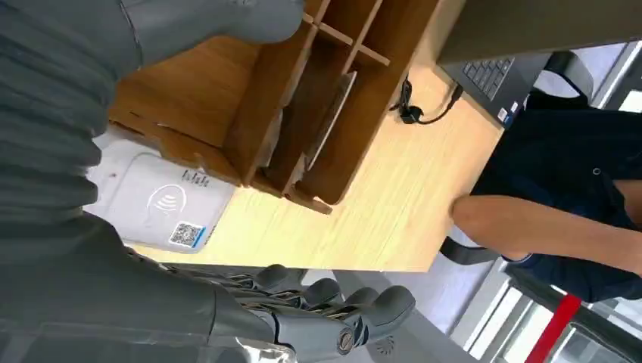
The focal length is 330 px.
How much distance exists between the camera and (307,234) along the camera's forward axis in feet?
1.318

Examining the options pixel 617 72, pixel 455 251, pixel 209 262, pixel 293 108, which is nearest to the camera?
pixel 293 108

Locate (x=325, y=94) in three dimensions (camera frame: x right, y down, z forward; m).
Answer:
(0.002, -0.054, 0.197)

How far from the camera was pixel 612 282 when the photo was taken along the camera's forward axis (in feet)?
1.754

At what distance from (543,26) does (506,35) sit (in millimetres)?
39

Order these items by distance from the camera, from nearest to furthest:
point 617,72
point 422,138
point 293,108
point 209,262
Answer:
point 293,108 < point 209,262 < point 422,138 < point 617,72

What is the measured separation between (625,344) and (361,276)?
2.446 metres

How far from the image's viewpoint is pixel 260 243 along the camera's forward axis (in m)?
0.363

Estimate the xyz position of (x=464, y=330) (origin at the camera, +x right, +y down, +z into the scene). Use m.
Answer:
(1.263, 1.296, 2.875)

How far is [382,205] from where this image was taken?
0.461 metres

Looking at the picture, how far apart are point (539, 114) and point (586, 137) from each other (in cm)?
10.8

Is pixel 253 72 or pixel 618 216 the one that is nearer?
pixel 253 72

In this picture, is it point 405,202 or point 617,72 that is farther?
point 617,72

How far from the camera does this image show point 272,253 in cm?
38.0

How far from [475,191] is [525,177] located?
0.323 feet

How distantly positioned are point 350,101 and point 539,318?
4192 millimetres

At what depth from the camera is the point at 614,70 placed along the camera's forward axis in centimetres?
236.2

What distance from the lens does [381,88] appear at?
7.94 inches

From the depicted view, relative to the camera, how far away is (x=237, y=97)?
9.00 inches

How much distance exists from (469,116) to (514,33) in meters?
0.224

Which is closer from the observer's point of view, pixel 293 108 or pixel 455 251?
pixel 293 108

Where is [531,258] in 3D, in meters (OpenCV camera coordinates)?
(0.361, 0.128, 0.557)

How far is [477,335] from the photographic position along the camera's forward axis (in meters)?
2.959
